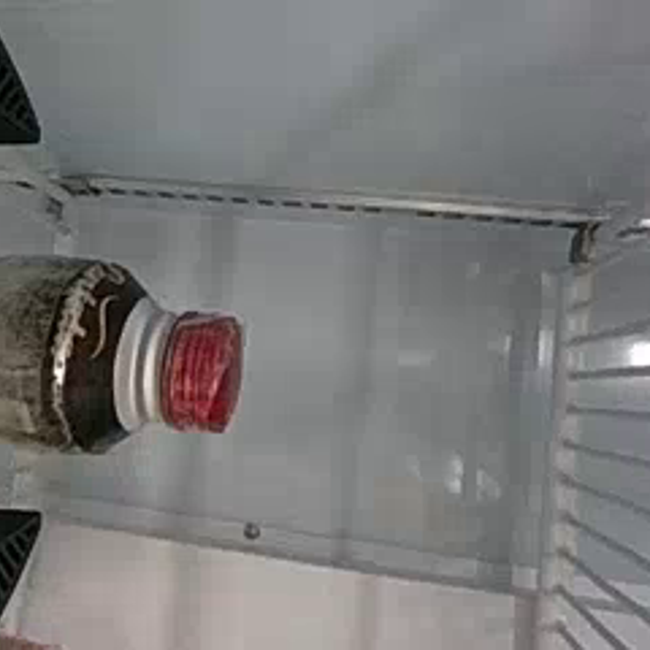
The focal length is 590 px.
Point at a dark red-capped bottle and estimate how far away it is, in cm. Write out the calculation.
Location: (20, 350)
Endpoints: (18, 443), (36, 257)
Span in pixels = sqrt((36 - 18)^2 + (443 - 257)^2) = 187 px
Physical span ≈ 5.8 cm
Distance = focal length * physical span / span in pixels = 590 * 5.8 / 187 = 18.3 cm
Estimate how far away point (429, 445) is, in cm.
32.2
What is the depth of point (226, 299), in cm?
34.2
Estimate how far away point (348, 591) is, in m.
0.304
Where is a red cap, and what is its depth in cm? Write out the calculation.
Location: (204, 345)
Endpoints: (196, 428), (208, 315)
Span in pixels = sqrt((208 - 196)^2 + (428 - 315)^2) = 114 px
Physical span ≈ 3.5 cm
Distance = focal length * physical span / span in pixels = 590 * 3.5 / 114 = 18.1 cm
